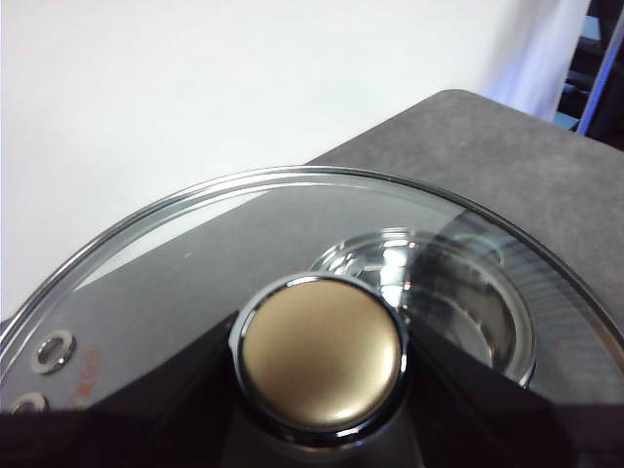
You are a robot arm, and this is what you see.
Work out how far the open pot at column 428, row 292 is from the camera's viewpoint.
18.2 cm
Estimate depth: point column 364, row 347.
9.7 cm
What's the range from the camera to point column 406, row 416?
10.9 cm
Estimate how far point column 425, row 423 lies from the open pot at column 428, row 292 in the physical scene.
8.5 cm
What's the difference between how far point column 68, row 263 is and how far point column 425, row 423 is from the camera?
7.2 cm
Give the depth of point column 608, row 364 relative to the camera.
14.8 cm
Tell me how far into the scene point column 536, row 260 sits, measured from the camera.
17.1 cm
